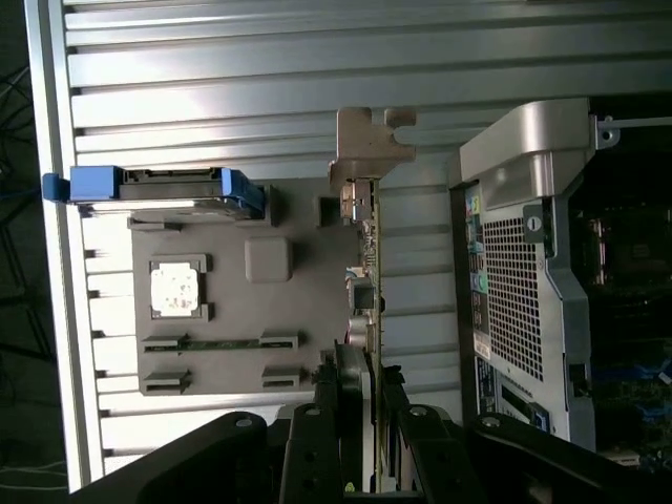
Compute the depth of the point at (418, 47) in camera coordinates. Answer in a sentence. The estimated depth of the point at (418, 47) from the camera is 40.3 centimeters.
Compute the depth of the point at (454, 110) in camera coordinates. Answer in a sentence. The estimated depth of the point at (454, 110) from the camera is 40.5 centimeters.
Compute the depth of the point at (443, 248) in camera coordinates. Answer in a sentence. The estimated depth of the point at (443, 248) from the camera is 40.9 centimeters.
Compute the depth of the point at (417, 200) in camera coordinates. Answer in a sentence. The estimated depth of the point at (417, 200) from the camera is 40.8 centimeters.
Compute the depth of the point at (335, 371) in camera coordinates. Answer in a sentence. The estimated depth of the point at (335, 371) from the camera is 14.6 centimeters.
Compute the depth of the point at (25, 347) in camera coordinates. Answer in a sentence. The estimated depth of the point at (25, 347) from the camera is 121.8 centimeters.
